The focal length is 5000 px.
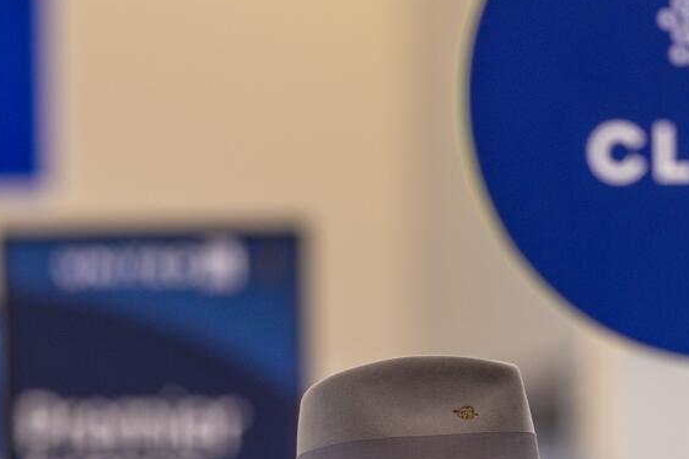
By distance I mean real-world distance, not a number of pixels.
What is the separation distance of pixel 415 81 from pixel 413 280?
3.50ft

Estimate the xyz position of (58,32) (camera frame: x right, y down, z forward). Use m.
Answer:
(-1.48, -1.02, 25.89)

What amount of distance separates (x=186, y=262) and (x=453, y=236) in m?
15.7

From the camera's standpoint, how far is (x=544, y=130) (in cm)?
441

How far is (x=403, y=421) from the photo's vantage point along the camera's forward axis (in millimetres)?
3965

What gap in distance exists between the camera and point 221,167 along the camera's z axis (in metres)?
26.3

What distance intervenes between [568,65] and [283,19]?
73.2ft

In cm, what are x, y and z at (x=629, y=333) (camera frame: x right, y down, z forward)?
(25, 9, 442)

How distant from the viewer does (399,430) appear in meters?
3.95

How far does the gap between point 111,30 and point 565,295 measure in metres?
21.9

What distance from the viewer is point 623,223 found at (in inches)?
173

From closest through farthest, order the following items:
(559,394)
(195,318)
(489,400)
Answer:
(489,400), (195,318), (559,394)

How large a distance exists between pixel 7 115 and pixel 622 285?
21.0 feet

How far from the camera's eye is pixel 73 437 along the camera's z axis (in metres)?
10.5

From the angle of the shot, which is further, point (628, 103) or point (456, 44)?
point (456, 44)

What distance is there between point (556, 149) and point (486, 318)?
21438 mm

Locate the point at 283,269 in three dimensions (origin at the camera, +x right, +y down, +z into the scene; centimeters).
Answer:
(-13, 8, 1058)

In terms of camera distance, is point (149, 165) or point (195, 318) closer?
point (195, 318)

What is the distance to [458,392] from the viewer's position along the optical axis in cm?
404

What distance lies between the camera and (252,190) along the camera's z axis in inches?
1040

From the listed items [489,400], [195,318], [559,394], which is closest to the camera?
[489,400]

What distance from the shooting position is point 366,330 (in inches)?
1052
